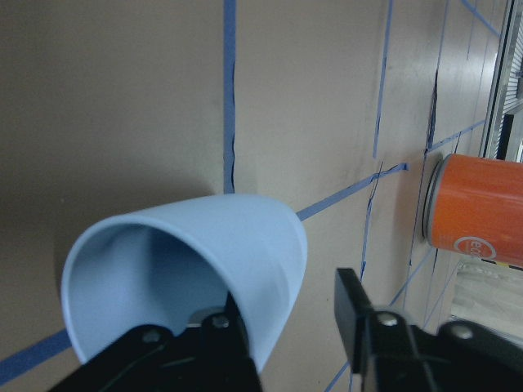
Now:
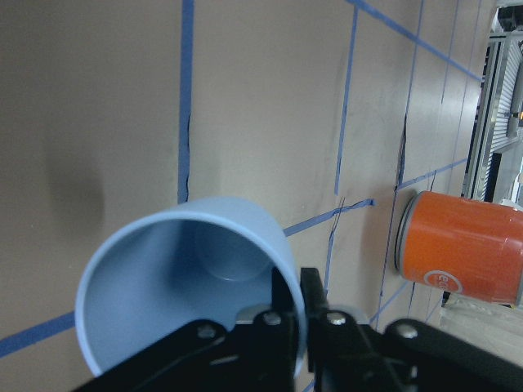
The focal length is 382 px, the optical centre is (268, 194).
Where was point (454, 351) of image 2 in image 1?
on the gripper
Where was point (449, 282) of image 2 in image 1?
[481, 248]
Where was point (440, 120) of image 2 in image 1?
[465, 78]
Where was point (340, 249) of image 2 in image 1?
[376, 218]
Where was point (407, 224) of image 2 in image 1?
[436, 189]
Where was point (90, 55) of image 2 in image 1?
out of view
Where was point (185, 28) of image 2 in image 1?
out of view
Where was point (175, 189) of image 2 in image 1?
[221, 152]
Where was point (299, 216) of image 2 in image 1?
[341, 183]
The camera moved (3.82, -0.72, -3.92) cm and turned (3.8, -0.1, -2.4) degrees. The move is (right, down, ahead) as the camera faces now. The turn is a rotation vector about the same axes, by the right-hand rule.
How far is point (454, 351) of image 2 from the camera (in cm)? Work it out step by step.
Match in image 1: it moves with the camera, so can't triangulate
Depth ≈ 9.5 cm
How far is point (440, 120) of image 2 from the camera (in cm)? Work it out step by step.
Match in image 1: (465, 78)
Lens distortion: small
Corrected for the turn = (465, 78) rotated by (-3.8, 0.1, 2.4) degrees = (467, 113)
Parallax in x = 467 − 440 = 27 px
Pixels from centre = 467 − 268 = 199 px
Depth = (focal length × move right − pixels from centre × move ahead) ÷ parallax = (382 × 3.82 − 199 × (-3.92)) ÷ 27 = (1459.24 − (-780.08)) ÷ 27 = 2239.32 ÷ 27 = 82.9 cm
